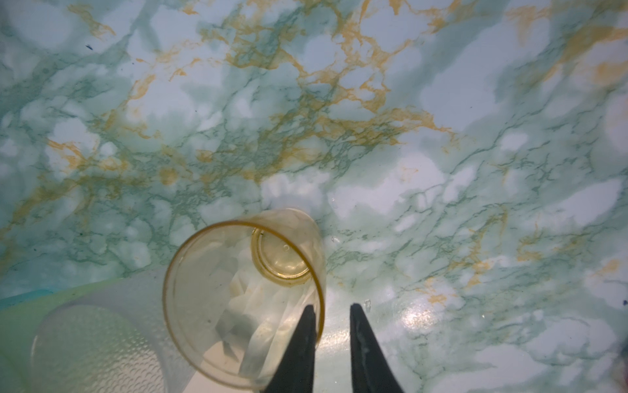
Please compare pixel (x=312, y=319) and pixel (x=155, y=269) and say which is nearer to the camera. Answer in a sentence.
Pixel (x=312, y=319) is the nearer one.

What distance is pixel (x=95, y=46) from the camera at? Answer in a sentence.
I'd estimate 17.2 centimeters.

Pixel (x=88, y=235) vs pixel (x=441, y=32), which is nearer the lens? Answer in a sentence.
Pretty sure it's pixel (x=441, y=32).

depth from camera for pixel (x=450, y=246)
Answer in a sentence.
That's 16.4 centimeters.

